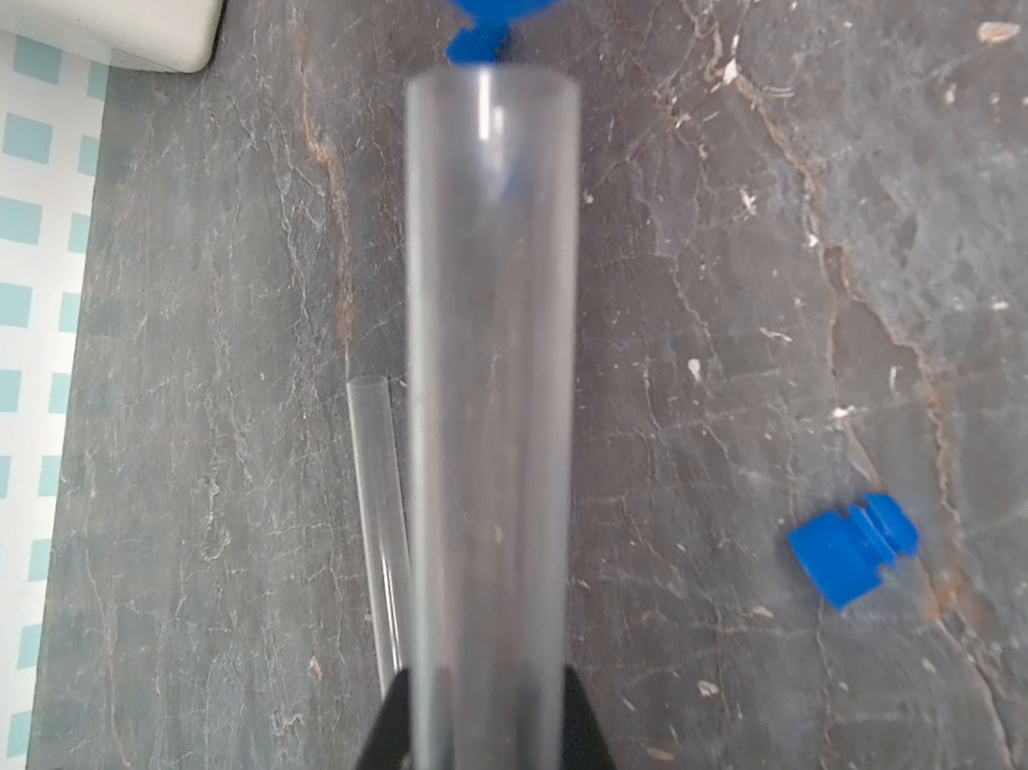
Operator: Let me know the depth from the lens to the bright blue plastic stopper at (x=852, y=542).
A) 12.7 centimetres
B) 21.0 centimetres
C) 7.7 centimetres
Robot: A
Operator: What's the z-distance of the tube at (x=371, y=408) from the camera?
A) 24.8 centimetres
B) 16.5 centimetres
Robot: A
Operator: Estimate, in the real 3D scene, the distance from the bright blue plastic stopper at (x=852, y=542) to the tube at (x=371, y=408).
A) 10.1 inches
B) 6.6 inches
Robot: B
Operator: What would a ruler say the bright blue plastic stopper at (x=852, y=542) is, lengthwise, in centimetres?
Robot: 2.1 centimetres
